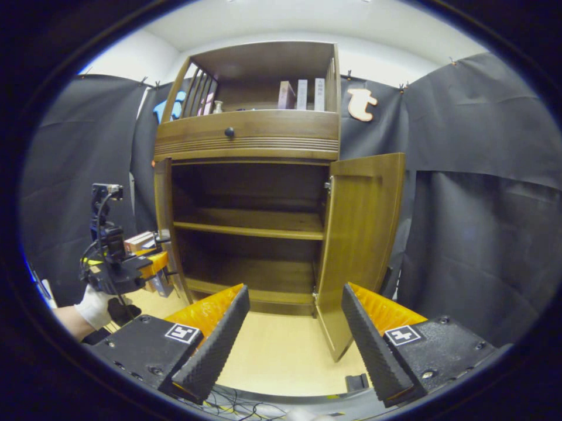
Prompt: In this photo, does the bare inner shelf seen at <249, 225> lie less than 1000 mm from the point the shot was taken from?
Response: Yes.

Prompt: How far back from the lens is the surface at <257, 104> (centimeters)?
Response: Roughly 80.8 cm from the viewpoint.

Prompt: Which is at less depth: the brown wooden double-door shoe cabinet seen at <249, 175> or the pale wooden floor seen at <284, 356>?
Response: I'd say the pale wooden floor.

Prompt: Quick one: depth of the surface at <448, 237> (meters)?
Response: It's 0.632 m away.

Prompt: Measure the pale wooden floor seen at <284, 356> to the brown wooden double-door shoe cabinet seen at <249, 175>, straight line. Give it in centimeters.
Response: My estimate is 83.1 cm.

